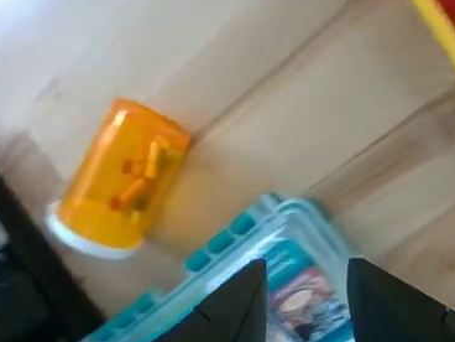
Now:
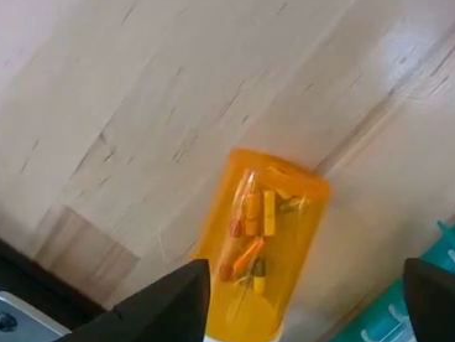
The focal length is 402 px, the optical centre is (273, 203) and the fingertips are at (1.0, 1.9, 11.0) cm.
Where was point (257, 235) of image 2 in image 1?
[141, 175]
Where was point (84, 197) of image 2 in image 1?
[36, 122]
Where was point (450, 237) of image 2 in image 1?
[264, 197]
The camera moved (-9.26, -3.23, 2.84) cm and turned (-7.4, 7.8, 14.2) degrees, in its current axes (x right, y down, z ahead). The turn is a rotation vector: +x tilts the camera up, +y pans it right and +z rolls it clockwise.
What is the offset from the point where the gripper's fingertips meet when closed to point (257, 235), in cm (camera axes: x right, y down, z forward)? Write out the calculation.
Same point in image 1: (141, 175)
Lens distortion: small
With the camera's turn undone = (141, 175) rotated by (7.4, -7.8, -14.2) degrees = (66, 162)
Shift in x = 66 − 257 = -191 px
Pixels from centre = 66 − 273 = -207 px
Depth = (focal length × move right − pixels from centre × move ahead) / shift = (402 × (-9.26) − (-207) × 2.84) / (-191) = (-3722.52 − (-587.88)) / (-191) = -3134.64 / (-191) = 16.4 cm
Right of the camera = (x − centre x) × depth / focal length = (257 − 273) × 16.4 / 402 = -0.7 cm
Down from the camera = (y − centre y) × depth / focal length = (235 − 203) × 16.4 / 402 = 1.3 cm
From the fingertips = (right, down, depth) − fingertips = (-0.7, 1.3, 16.4) − (1.0, 1.9, 11.0) = (-1.7, -0.6, 5.4) cm
If I closed now, would that point be between the fingertips? no
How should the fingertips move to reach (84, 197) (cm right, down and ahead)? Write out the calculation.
Same point in image 1: (36, 122)
Lens distortion: small
With the camera's turn undone = (36, 122) rotated by (7.4, -7.8, -14.2) degrees = (-74, 132)
Shift in x = -74 − 84 = -158 px
Pixels from centre = -74 − 273 = -347 px
Depth = (focal length × move right − pixels from centre × move ahead) / shift = (402 × (-9.26) − (-347) × 2.84) / (-158) = (-3722.52 − (-985.48)) / (-158) = -2737.04 / (-158) = 17.3 cm
Right of the camera = (x − centre x) × depth / focal length = (84 − 273) × 17.3 / 402 = -8.1 cm
Down from the camera = (y − centre y) × depth / focal length = (197 − 203) × 17.3 / 402 = -0.3 cm
From the fingertips = (right, down, depth) − fingertips = (-8.1, -0.3, 17.3) − (1.0, 1.9, 11.0) = (-9.1, -2.2, 6.3) cm
If I closed now, would that point be between the fingertips? no
